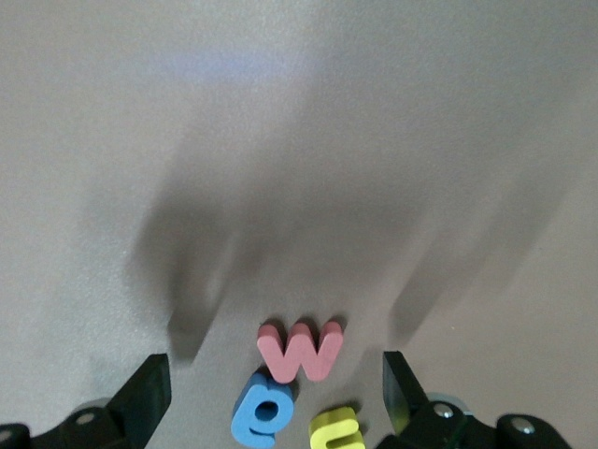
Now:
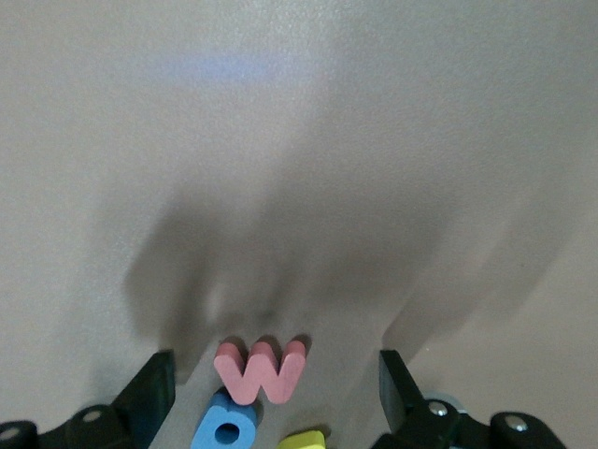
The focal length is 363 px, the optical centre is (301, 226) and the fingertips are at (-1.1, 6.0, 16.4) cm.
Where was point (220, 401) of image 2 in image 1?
[259, 380]
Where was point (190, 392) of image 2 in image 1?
[229, 372]
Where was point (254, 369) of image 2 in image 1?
[294, 349]
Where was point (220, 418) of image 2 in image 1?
[261, 396]
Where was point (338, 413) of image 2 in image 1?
[368, 389]
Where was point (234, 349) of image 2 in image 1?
[274, 330]
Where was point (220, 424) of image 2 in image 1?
[260, 402]
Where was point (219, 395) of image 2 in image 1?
[258, 374]
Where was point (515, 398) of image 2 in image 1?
[518, 387]
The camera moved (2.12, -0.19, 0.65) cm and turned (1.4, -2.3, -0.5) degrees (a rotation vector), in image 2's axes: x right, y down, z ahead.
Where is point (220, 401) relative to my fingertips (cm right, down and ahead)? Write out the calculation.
Same point in image 1: (259, 380)
Lens distortion: small
Corrected for the turn = (259, 380) rotated by (-1.4, 2.3, 0.5) degrees = (272, 390)
Disparity in x = 272 - 220 = 52 px
Pixels from centre = 272 - 301 = -29 px
Depth = (focal length * move right - pixels from centre * move ahead) / disparity = (363 * 2.12 - (-29) * 0.65) / 52 = (769.56 - (-18.85)) / 52 = 788.41 / 52 = 15.2 cm
Right of the camera = (x - centre x) * depth / focal length = (220 - 301) * 15.2 / 363 = -3.4 cm
Down from the camera = (y - centre y) * depth / focal length = (401 - 226) * 15.2 / 363 = 7.3 cm
Offset = (right, down, depth) - fingertips = (-3.4, 7.3, 15.2) - (-1.1, 6.0, 16.4) = (-2.3, 1.3, -1.2) cm
Between the fingers? maybe
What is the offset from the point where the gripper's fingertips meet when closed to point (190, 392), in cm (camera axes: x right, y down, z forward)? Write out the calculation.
Same point in image 1: (229, 372)
Lens distortion: small
Corrected for the turn = (229, 372) rotated by (-1.4, 2.3, 0.5) degrees = (242, 381)
Disparity in x = 242 - 190 = 52 px
Pixels from centre = 242 - 301 = -59 px
Depth = (focal length * move right - pixels from centre * move ahead) / disparity = (363 * 2.12 - (-59) * 0.65) / 52 = (769.56 - (-38.35)) / 52 = 807.91 / 52 = 15.5 cm
Right of the camera = (x - centre x) * depth / focal length = (190 - 301) * 15.5 / 363 = -4.7 cm
Down from the camera = (y - centre y) * depth / focal length = (392 - 226) * 15.5 / 363 = 7.1 cm
Offset = (right, down, depth) - fingertips = (-4.7, 7.1, 15.5) - (-1.1, 6.0, 16.4) = (-3.6, 1.1, -0.9) cm
Between the fingers? maybe
